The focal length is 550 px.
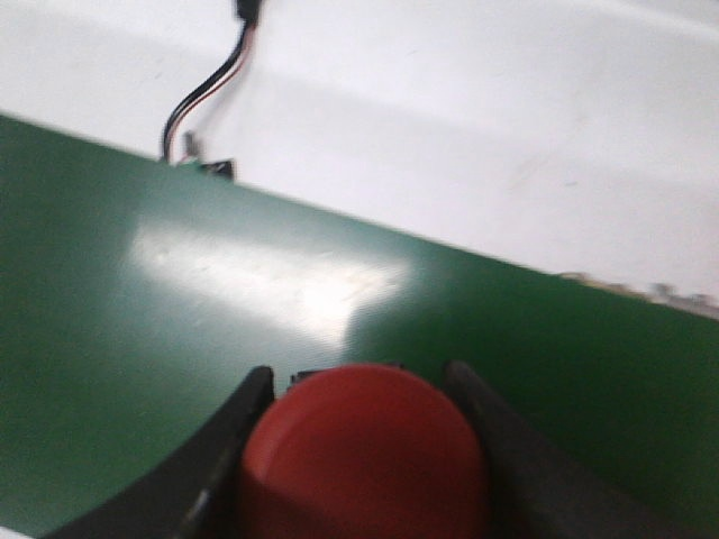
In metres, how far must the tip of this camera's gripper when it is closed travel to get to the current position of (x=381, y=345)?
0.09

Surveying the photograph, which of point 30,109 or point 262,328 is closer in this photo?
point 262,328

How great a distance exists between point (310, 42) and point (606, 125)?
0.16m

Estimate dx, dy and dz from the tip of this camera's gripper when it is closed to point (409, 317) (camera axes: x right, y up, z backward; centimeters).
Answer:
(1.7, 0.9, -9.1)

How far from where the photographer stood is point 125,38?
1.002 ft

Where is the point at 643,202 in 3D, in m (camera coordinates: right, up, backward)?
(0.140, 0.026, -0.272)

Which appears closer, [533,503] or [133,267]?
[533,503]

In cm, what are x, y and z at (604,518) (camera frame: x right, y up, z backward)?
(2.8, -3.0, -6.3)

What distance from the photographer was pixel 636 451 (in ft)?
0.64

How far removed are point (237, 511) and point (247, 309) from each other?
0.14m

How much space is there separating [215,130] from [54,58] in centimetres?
10.1

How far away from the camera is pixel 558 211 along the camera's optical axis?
274 mm

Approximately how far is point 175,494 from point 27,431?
0.18m

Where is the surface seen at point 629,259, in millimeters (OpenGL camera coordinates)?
(131, -2, -267)

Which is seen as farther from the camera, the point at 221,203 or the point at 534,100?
the point at 534,100

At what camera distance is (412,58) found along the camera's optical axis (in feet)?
0.96

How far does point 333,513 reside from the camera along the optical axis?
8.0 centimetres

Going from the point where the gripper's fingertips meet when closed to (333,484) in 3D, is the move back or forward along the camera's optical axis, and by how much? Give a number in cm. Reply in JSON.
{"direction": "back", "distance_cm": 3.6}

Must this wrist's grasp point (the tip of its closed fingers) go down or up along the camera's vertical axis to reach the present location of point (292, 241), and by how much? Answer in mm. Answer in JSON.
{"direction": "up", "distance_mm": 38}

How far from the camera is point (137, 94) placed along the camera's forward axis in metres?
0.30

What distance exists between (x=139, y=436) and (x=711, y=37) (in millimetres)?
326

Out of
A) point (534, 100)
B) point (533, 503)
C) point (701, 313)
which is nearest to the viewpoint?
point (533, 503)

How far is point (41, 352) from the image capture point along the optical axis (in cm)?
21.6

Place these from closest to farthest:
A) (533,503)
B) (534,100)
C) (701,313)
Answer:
(533,503) → (701,313) → (534,100)

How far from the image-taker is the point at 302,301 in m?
0.21

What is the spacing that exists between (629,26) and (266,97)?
191 millimetres

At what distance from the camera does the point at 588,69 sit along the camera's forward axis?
285 mm
